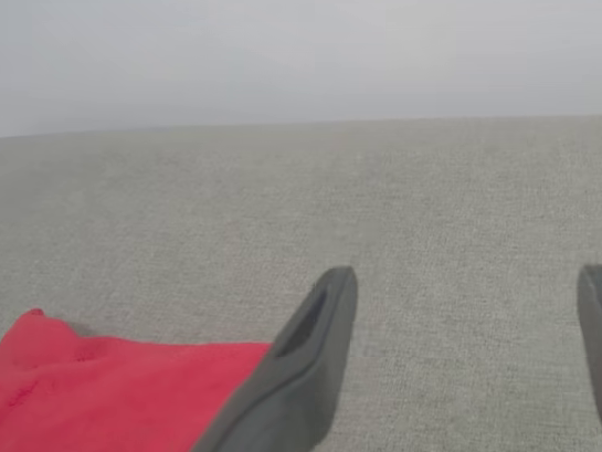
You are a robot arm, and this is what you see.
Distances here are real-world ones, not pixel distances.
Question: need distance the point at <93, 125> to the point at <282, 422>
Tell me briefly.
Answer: Roughly 83.9cm.

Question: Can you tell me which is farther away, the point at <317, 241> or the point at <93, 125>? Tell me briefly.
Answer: The point at <93, 125> is further.

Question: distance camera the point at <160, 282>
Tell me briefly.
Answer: Roughly 38.6cm from the viewpoint.

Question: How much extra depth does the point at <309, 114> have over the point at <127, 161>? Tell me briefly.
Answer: My estimate is 16.8cm.

